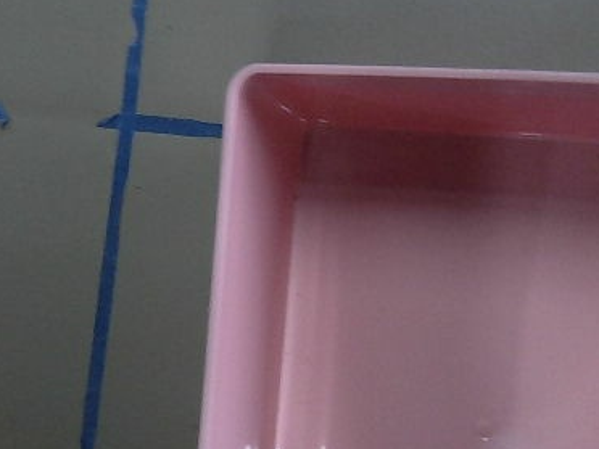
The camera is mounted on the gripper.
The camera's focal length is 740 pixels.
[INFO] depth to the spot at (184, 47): 17.2 in
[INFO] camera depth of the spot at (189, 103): 17.1 in
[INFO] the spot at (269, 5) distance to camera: 16.7 in
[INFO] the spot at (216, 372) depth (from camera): 12.8 in
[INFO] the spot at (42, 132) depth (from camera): 17.9 in
